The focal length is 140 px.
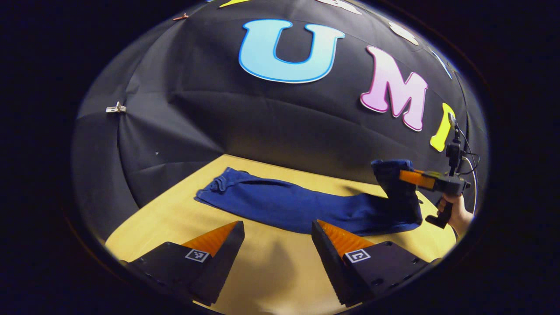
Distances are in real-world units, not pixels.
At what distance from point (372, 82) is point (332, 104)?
0.584 ft

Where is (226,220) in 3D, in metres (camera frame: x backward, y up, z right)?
(-0.271, -0.155, -0.119)

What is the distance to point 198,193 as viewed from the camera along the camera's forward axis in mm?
311

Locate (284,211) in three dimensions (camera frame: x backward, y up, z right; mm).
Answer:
(-318, -140, 11)

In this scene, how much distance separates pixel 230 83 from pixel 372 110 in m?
0.478

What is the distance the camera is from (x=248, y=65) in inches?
12.85

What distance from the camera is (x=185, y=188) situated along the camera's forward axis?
1.092 feet

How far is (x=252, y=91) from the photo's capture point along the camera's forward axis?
0.387 metres

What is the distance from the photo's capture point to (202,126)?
0.491 m

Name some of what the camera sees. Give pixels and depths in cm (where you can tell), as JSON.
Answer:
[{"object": "wooden table", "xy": [175, 218], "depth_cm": 22.6}, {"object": "blue jeans", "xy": [284, 203], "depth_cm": 33.8}, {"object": "metal clip", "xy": [116, 108]}, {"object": "black cloth wall", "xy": [284, 122], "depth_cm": 44.3}, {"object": "cuffs", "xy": [221, 181], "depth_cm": 31.7}]

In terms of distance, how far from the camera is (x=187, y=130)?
0.483 m

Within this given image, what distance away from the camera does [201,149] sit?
1.786 feet

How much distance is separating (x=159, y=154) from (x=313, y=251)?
0.731 m

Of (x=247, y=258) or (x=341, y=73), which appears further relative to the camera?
(x=341, y=73)

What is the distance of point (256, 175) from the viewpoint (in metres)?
0.473

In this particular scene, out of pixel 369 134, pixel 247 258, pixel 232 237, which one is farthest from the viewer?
pixel 369 134

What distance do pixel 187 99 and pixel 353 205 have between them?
727 mm

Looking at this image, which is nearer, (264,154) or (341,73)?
(341,73)
